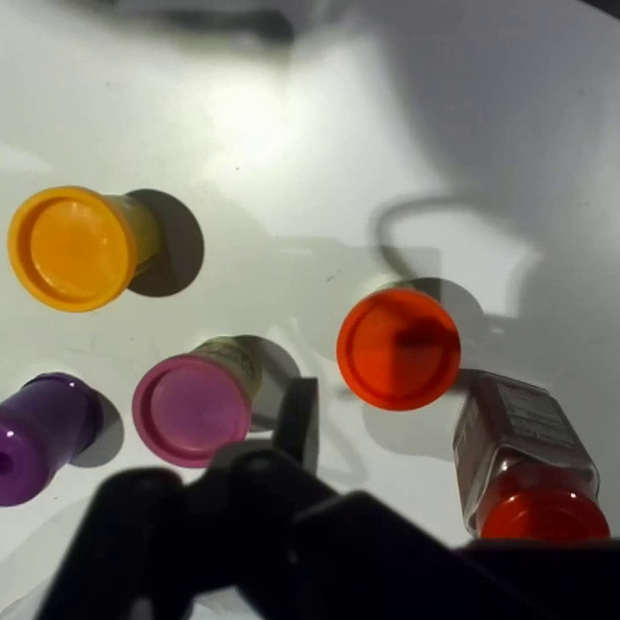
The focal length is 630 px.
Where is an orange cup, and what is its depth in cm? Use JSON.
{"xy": [399, 337], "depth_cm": 25.8}
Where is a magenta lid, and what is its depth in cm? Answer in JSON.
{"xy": [189, 406], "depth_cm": 27.3}
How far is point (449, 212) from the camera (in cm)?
29.5
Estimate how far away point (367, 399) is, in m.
0.262
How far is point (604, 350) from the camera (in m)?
0.307
